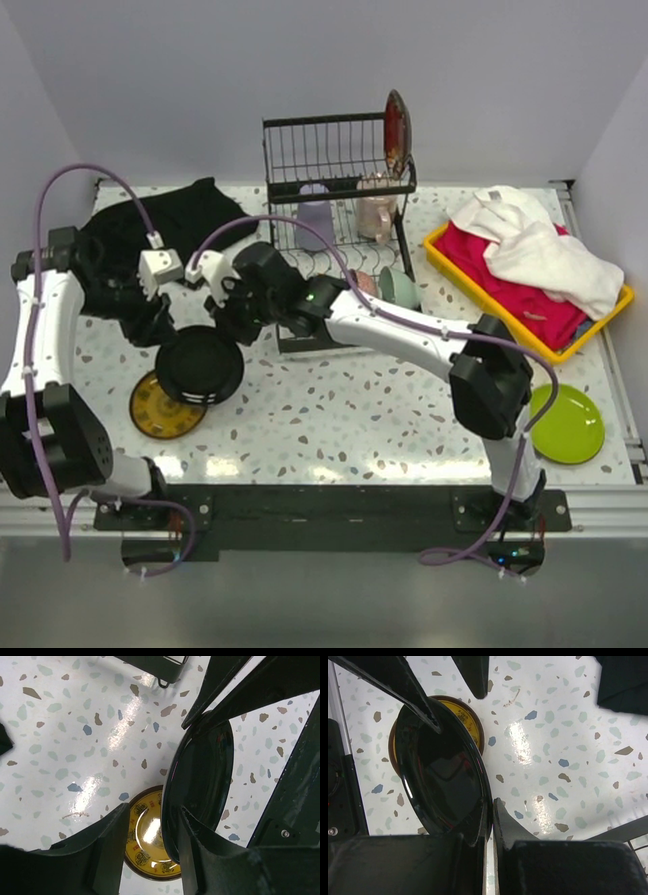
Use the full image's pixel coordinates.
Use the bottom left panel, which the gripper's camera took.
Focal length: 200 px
**Question:** Question for the scene: gripper goes 9cm ahead in its facing direction — is the yellow patterned dish at (145, 840) still beyond it?
A: Yes
B: No
**Answer:** B: No

**Question:** Could you work out how far sideways the hand must move to line up with the yellow patterned dish at (145, 840)?
A: 2.0cm to the right
B: 2.0cm to the left
**Answer:** B: 2.0cm to the left

